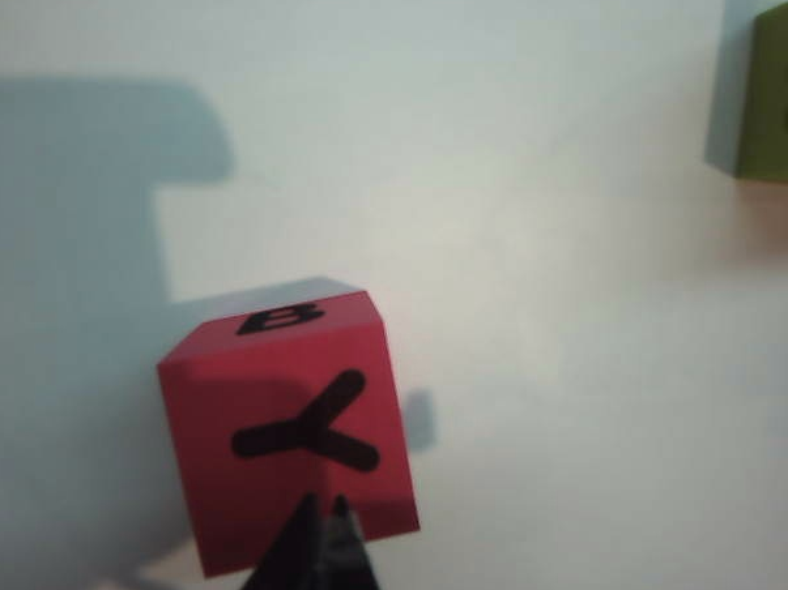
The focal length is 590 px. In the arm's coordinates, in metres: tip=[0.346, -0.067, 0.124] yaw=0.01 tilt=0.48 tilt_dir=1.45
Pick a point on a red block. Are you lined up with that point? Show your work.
Red block: pixel (281, 401)
Where the gripper would land: (327, 444)
Error right in the image ~ -0.011 m
Error up in the image ~ 0.010 m
Image right, in the arm's axes = (cos(yaw), sin(yaw)) = (cos(0.01), sin(0.01)) = (1.000, 0.010)
Image up, in the arm's axes = (-sin(yaw), cos(yaw)) = (-0.010, 1.000)
Move = error right * image right + error up * image up = -0.011 * (1.000, 0.010) + 0.010 * (-0.010, 1.000) = (-0.011, 0.010) m
New position = tip + move = (0.346, -0.067) + (-0.011, 0.010) = (0.335, -0.057) m
Length of the move = sqrt((-0.011)**2 + 0.010**2) = 0.015 m
Lined up (within 0.02 m)? 0.015 < 0.02, so yes
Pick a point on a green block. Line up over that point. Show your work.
Green block: pixel (763, 150)
Where the gripper would land: (327, 444)
Error right in the image ~ 0.128 m
Error up in the image ~ 0.078 m
Image right, in the arm's axes = (cos(yaw), sin(yaw)) = (cos(0.01), sin(0.01)) = (1.000, 0.010)
Image up, in the arm's axes = (-sin(yaw), cos(yaw)) = (-0.010, 1.000)
Move = error right * image right + error up * image up = 0.128 * (1.000, 0.010) + 0.078 * (-0.010, 1.000) = (0.127, 0.079) m
New position = tip + move = (0.346, -0.067) + (0.127, 0.079) = (0.473, 0.012) m
Length of the move = sqrt(0.127**2 + 0.079**2) = 0.150 m
Lined up already (within 0.02 m)? 0.150 >= 0.02, so no
